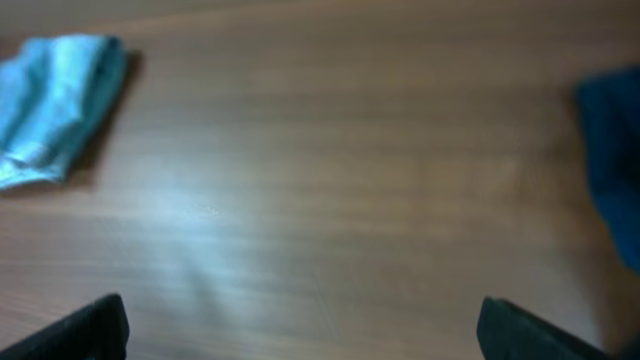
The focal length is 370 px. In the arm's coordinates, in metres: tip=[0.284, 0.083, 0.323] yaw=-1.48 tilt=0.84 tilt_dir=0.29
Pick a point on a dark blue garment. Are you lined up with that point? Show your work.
Dark blue garment: at (631, 171)
Spot straight below the gripper: (377, 328)
Error right in the image ≈ 0.259 m
Error up in the image ≈ 0.145 m
Image right, in the arm's axes = (cos(yaw), sin(yaw)) = (cos(-1.48), sin(-1.48)) = (0.091, -0.996)
Image up, in the arm's axes = (-sin(yaw), cos(yaw)) = (0.996, 0.091)
Move = error right * image right + error up * image up = 0.259 * (0.091, -0.996) + 0.145 * (0.996, 0.091) = (0.168, -0.245) m
New position = tip + move = (0.284, 0.083) + (0.168, -0.245) = (0.452, -0.162) m
Length of the move = sqrt(0.168^2 + (-0.245)^2) = 0.297 m
Lined up (within 0.02 m)? 0.297 >= 0.02, so no
